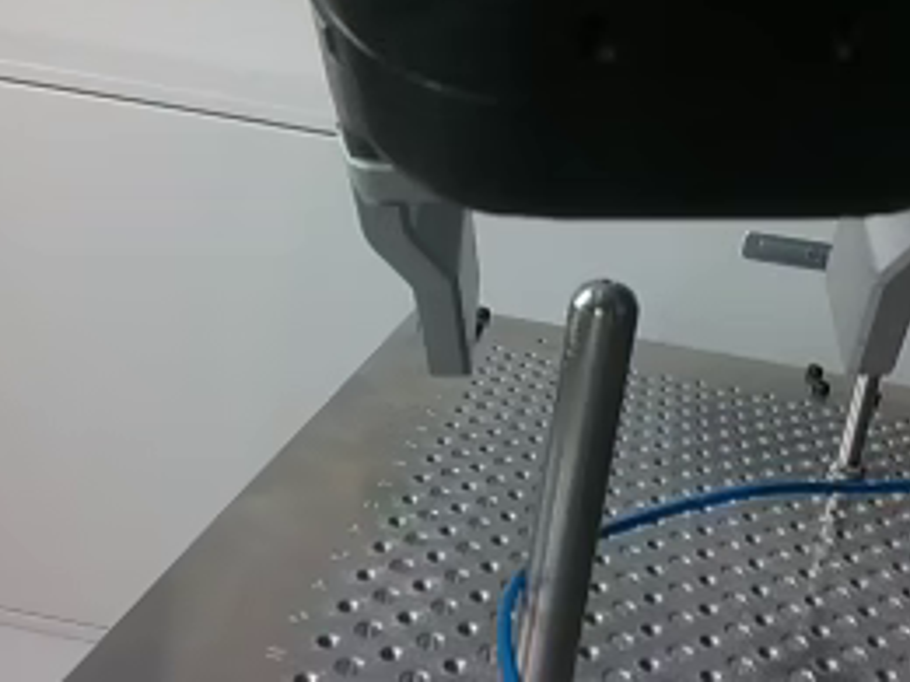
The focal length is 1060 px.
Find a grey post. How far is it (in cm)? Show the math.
Position in the image: (607, 306)
Edge pixels: (544, 477), (603, 486)
Size in pixels = sqrt((603 - 544)^2 + (486 - 477)^2) = 60 px
Real size: about 1.0 cm
Depth = focal length * real size / size in pixels = 1060 * 1.0 / 60 = 17.7 cm
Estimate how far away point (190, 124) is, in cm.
114.4
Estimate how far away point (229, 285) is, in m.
1.196
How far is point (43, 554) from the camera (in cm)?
131.9
